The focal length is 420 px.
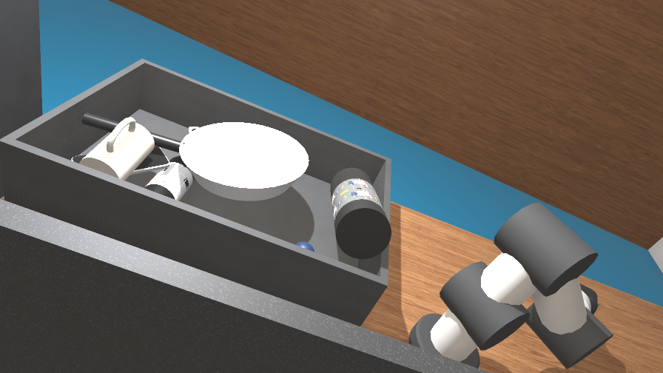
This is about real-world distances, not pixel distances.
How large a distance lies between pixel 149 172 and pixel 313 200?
34.5 centimetres

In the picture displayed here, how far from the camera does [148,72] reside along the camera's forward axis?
3.036ft

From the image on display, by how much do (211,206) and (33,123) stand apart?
312mm

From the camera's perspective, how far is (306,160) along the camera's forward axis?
0.815m

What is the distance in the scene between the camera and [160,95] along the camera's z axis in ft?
3.120

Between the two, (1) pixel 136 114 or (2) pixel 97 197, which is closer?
(2) pixel 97 197

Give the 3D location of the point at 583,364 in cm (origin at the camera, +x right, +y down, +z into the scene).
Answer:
(50.9, 36.0, 84.8)

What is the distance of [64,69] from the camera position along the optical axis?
231.7 cm

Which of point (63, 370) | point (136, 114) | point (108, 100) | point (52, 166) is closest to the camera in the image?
point (63, 370)

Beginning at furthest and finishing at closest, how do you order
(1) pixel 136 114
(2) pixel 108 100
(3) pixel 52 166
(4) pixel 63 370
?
1. (1) pixel 136 114
2. (2) pixel 108 100
3. (3) pixel 52 166
4. (4) pixel 63 370

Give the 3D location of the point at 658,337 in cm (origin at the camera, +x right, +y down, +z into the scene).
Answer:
(79.7, 36.7, 102.2)

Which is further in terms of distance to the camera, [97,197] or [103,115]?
[103,115]

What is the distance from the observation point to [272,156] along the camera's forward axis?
0.881m

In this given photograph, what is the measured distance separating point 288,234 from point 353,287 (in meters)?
0.219

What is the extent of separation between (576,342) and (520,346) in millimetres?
185

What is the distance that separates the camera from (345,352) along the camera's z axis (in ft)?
0.967

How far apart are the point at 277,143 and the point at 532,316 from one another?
57.9cm

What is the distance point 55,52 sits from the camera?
2418mm

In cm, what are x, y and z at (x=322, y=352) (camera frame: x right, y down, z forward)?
(-0.7, 11.8, 29.8)

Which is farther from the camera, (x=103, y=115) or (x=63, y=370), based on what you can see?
(x=103, y=115)

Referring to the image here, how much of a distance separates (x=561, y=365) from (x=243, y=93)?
2.494 meters

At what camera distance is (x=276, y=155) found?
88.6 cm

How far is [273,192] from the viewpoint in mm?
746
